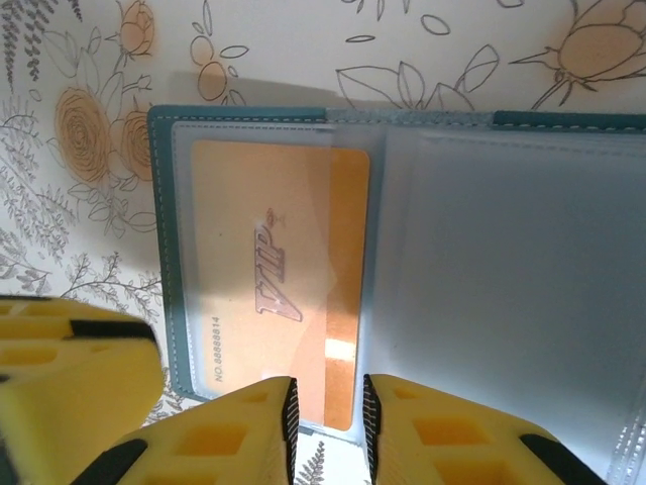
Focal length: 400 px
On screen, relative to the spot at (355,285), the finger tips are lower.
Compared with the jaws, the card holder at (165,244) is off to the left.
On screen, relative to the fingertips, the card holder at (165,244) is higher.
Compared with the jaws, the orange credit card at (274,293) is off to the left.
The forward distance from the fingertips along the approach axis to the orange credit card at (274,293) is 0.032 metres.
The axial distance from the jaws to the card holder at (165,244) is 0.048 metres.
